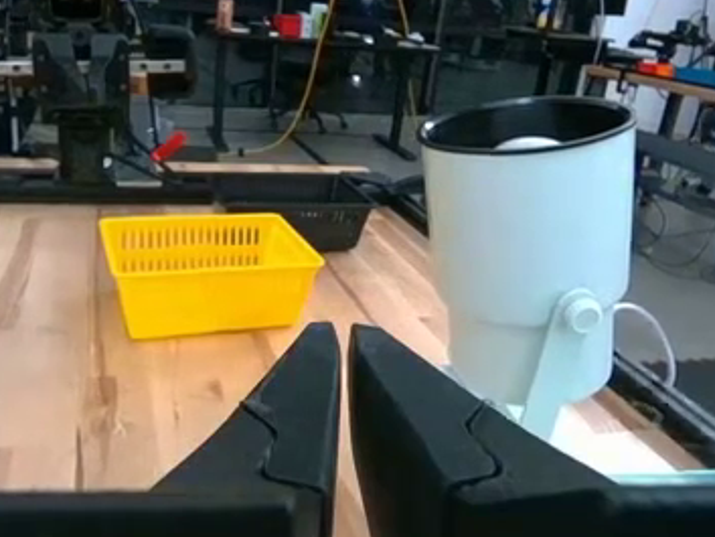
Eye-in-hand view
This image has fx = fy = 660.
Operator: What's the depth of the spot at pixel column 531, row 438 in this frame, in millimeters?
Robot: The depth of the spot at pixel column 531, row 438 is 70 mm.
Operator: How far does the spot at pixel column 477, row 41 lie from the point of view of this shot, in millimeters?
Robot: The spot at pixel column 477, row 41 appears at a camera distance of 4578 mm.
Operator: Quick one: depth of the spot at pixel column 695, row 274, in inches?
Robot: Looking through the camera, the spot at pixel column 695, row 274 is about 128.4 in away.
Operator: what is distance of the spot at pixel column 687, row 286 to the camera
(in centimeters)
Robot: From where the picture was taken, the spot at pixel column 687, row 286 is about 311.7 cm away.
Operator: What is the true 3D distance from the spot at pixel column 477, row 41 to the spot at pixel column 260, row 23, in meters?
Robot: The estimated distance from the spot at pixel column 260, row 23 to the spot at pixel column 477, row 41 is 1.550 m.
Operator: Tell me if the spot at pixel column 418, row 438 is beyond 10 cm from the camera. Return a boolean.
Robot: False
